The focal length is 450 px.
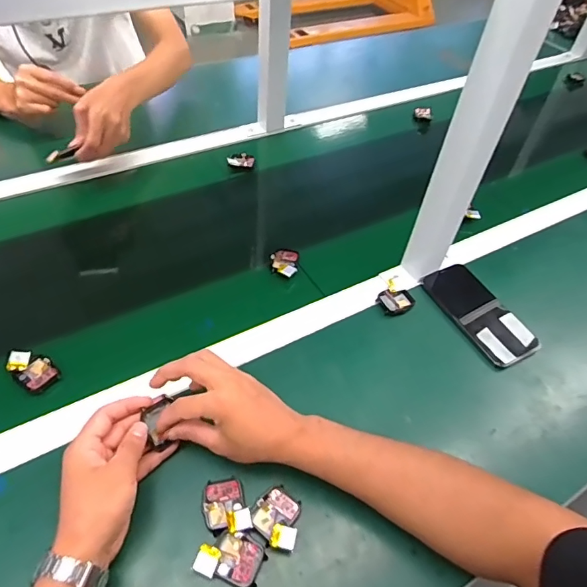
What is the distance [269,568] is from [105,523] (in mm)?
148

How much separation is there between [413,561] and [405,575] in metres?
0.014

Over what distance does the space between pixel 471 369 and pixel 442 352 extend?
3.8cm

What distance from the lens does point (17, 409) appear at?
47.6 centimetres

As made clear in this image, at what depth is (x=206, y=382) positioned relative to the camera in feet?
1.389

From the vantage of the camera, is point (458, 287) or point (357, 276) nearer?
point (458, 287)

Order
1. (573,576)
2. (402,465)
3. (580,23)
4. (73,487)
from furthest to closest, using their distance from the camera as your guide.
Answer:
(580,23) > (573,576) > (402,465) > (73,487)

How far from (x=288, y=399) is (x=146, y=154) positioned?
49.0cm

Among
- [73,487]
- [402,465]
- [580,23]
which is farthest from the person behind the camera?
[580,23]

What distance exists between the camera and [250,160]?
79.1cm

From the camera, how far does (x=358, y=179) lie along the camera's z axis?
3.455 ft

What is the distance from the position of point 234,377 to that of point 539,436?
34.5cm

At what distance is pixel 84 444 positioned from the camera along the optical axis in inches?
15.29

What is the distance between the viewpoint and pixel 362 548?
415mm

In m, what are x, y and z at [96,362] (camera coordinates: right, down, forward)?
(-0.231, 0.081, 0.532)

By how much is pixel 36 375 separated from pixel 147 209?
0.826 m

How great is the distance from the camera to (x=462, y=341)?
566mm

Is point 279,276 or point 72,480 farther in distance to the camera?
point 279,276

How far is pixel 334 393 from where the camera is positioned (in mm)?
522

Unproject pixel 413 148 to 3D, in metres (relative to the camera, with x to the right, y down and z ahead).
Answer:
(0.252, -0.304, 0.949)

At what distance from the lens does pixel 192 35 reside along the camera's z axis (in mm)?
2480

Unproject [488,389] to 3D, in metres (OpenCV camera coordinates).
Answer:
(0.226, 0.111, 0.525)

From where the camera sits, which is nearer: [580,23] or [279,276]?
[279,276]
